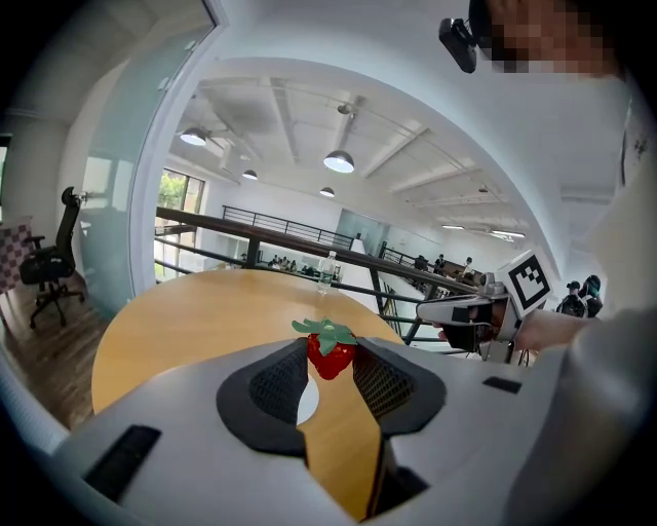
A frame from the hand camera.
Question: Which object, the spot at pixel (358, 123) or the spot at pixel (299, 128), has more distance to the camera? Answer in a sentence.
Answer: For the spot at pixel (358, 123) versus the spot at pixel (299, 128), the deeper object is the spot at pixel (299, 128).

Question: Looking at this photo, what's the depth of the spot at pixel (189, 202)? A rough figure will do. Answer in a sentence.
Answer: Along the camera's viewing axis, the spot at pixel (189, 202) is 4.1 m out.

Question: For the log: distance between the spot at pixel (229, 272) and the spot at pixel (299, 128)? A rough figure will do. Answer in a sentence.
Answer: Measured point to point, the spot at pixel (229, 272) and the spot at pixel (299, 128) are 4.7 m apart.

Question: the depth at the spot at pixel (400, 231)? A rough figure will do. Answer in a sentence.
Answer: In camera coordinates, the spot at pixel (400, 231) has a depth of 6.7 m.

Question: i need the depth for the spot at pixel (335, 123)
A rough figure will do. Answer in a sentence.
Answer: From the lens, the spot at pixel (335, 123) is about 3.1 m away.

